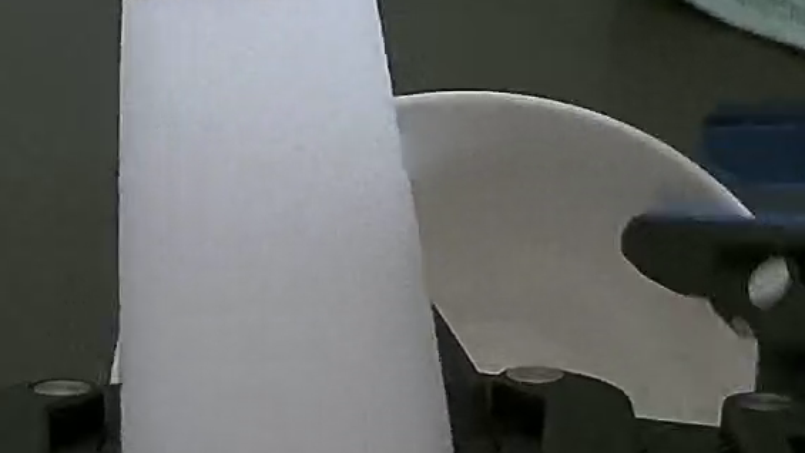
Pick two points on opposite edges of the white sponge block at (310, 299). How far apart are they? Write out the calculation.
True span ≈ 2.9 cm
Endpoints: (120, 311), (424, 292)
Span in the image = sqrt((424 - 120)^2 + (311 - 292)^2) = 305 px
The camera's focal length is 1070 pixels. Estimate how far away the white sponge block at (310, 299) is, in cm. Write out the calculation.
Depth = focal length * true span / span in the image = 1070 * 2.9 / 305 = 10.2 cm
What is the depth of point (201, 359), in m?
0.10
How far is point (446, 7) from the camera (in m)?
0.28
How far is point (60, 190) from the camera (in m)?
0.24
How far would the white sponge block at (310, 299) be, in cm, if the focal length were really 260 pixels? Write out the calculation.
Depth = focal length * true span / span in the image = 260 * 2.9 / 305 = 2.5 cm
